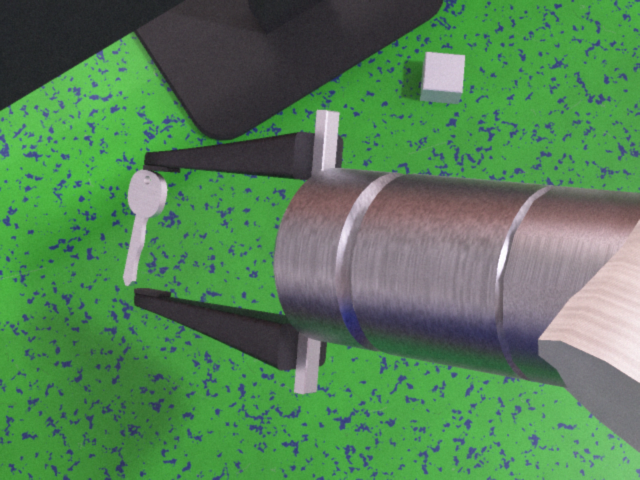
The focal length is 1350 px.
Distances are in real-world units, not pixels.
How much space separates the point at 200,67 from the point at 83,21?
0.151 metres

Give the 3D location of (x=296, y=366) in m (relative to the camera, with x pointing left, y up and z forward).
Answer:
(0.010, -0.052, 0.551)

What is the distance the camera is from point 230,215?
996 millimetres

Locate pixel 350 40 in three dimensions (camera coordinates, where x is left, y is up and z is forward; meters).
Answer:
(-0.023, 0.150, 1.013)

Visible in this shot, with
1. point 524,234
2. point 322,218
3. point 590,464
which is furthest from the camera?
point 590,464

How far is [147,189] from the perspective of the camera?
0.610m

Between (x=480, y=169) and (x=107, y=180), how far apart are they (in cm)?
27.8

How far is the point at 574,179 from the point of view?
1.002m

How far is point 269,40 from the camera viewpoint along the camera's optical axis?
39.88 inches

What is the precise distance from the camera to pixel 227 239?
99.2 cm

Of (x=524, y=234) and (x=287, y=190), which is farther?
(x=287, y=190)

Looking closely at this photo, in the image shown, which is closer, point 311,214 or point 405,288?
point 405,288

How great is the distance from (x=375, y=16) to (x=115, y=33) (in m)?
0.209

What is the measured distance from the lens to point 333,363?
3.193ft

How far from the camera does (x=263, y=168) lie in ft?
1.808

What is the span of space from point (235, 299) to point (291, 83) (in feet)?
0.549

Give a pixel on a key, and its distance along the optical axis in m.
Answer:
(145, 206), 0.610 m

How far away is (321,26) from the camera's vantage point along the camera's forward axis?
1015 mm
